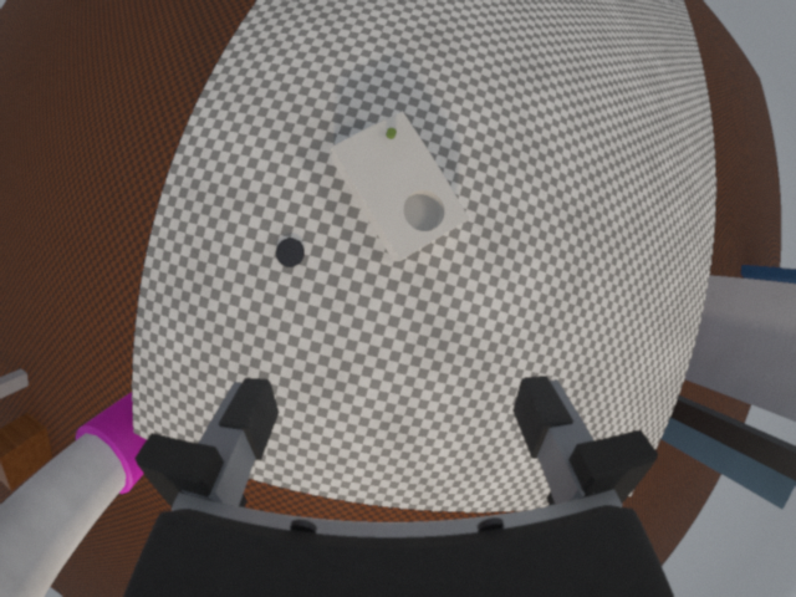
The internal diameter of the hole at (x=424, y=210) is 3 centimeters.
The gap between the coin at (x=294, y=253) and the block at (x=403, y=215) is 6 centimeters.
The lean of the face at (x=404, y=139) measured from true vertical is 90°.
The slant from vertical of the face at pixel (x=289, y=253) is 90°.
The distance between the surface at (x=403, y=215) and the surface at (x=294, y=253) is 9 centimeters.
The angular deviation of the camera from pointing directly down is 11°.
